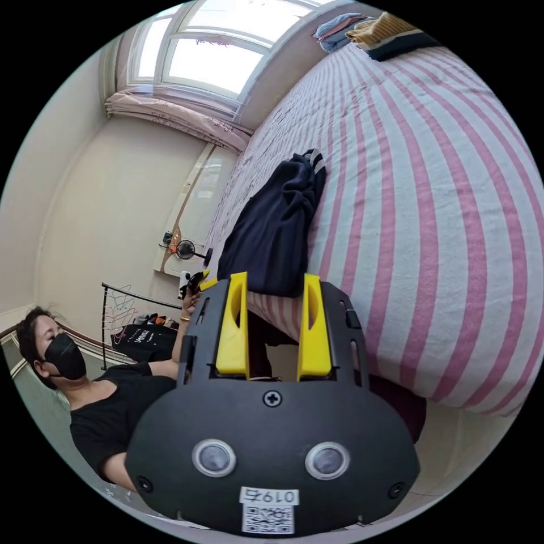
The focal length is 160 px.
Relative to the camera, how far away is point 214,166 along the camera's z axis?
6.575 ft

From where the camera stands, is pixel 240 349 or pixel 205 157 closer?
pixel 240 349

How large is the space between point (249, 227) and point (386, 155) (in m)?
0.453

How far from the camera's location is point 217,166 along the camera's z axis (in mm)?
2025

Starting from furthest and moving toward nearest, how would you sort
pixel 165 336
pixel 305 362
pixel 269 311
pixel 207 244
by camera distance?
pixel 207 244 > pixel 165 336 > pixel 269 311 > pixel 305 362

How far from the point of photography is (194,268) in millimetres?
1910

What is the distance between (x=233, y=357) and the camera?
6.3cm

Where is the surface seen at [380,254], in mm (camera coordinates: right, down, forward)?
(103, -21, 132)

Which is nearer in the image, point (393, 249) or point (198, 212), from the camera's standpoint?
point (393, 249)

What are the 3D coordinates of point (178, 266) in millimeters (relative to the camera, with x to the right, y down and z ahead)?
(-1239, -126, 1834)

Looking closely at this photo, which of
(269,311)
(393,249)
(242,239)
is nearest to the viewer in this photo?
(393,249)

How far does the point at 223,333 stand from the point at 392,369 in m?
0.148

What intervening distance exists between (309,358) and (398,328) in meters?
0.096

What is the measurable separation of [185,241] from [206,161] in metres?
1.520

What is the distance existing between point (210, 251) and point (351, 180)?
1.514 meters

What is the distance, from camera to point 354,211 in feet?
0.572

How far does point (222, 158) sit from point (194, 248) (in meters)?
1.688

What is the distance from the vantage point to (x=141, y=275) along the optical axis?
1692 millimetres

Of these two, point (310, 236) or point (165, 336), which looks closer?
point (310, 236)

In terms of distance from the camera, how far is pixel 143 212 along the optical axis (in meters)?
1.641

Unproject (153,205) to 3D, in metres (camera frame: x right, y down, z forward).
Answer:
(-1.671, -0.976, 1.703)

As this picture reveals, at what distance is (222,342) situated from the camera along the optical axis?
0.069m

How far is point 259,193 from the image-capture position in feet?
1.707
